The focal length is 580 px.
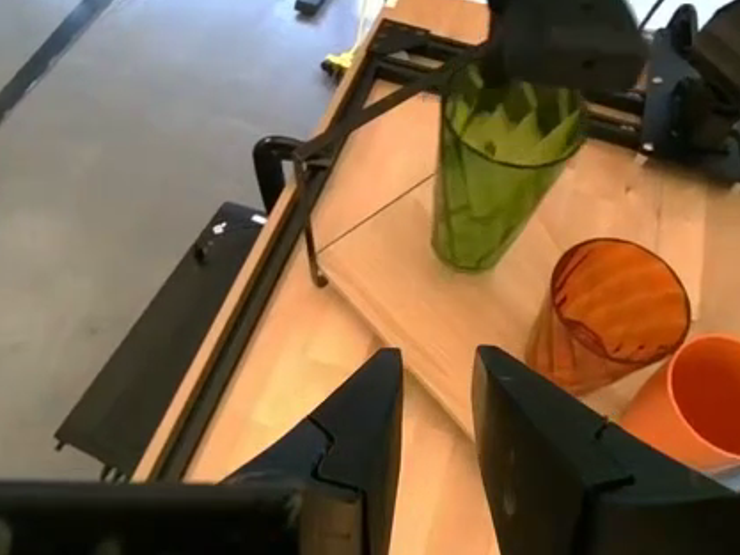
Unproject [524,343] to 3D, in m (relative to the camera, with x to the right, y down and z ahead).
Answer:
(0.127, 0.054, 0.469)

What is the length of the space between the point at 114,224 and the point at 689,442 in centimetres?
150.9

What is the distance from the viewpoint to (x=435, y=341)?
0.469m

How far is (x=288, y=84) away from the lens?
181.2 centimetres

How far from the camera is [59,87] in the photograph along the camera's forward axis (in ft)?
5.906

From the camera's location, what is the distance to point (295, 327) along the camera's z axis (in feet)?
1.699

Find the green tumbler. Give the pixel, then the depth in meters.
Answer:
(494, 178), 0.364 meters

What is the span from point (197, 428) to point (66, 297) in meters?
1.171

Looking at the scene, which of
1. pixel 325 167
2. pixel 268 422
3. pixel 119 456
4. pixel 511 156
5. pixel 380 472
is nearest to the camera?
pixel 380 472

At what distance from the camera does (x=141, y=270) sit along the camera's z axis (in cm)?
148.7

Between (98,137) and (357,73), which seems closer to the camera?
(357,73)

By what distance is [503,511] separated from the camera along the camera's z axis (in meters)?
0.086

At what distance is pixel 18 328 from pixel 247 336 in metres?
1.183

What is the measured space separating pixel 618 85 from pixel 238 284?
36.3 cm

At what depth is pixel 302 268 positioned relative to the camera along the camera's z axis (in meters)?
0.546

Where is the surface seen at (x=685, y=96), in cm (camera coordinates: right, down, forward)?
(33.7, -19.3, 59.7)

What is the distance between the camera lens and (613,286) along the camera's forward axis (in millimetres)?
429

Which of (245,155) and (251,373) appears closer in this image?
(251,373)
